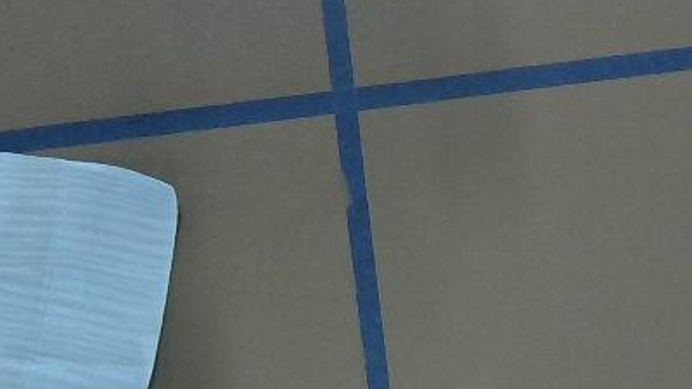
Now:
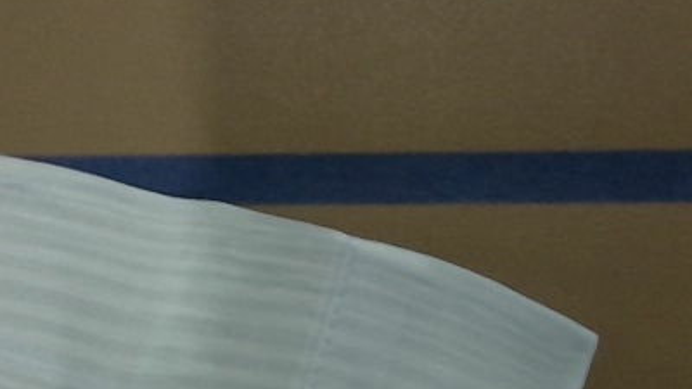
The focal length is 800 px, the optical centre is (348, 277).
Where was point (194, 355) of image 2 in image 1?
[4, 222]
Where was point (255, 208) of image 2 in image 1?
[23, 152]
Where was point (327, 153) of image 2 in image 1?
[52, 123]
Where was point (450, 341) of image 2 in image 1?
[120, 200]
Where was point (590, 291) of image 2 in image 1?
[178, 170]
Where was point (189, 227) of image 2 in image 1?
out of view
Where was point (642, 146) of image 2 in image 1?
[191, 103]
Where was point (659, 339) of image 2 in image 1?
[211, 187]
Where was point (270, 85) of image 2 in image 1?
[21, 95]
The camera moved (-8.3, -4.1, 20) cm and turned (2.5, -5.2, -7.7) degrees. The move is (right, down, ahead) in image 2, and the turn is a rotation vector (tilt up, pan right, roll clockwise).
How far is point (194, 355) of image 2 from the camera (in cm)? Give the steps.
Same point in image 1: (4, 222)
Lens distortion: small
With the camera's turn undone = (4, 222) rotated by (-2.5, 5.2, 7.7) degrees = (95, 219)
Shift in y = 219 - 355 = -136 px
Pixels from centre = 219 - 277 = -58 px
Depth = (focal length * move down - pixels from centre * move ahead) / shift = (800 * (-4.1) - (-58) * 20) / (-136) = (-3280 - (-1160)) / (-136) = -2120 / (-136) = 15.6 cm
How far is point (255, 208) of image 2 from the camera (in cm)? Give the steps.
Same point in image 1: (23, 152)
Lens distortion: small
With the camera's turn undone = (23, 152) rotated by (-2.5, 5.2, 7.7) degrees = (123, 155)
Shift in x = 123 - 255 = -132 px
Pixels from centre = 123 - 348 = -225 px
Depth = (focal length * move right - pixels from centre * move ahead) / shift = (800 * (-8.3) - (-225) * 20) / (-132) = (-6640 - (-4500)) / (-132) = -2140 / (-132) = 16.2 cm
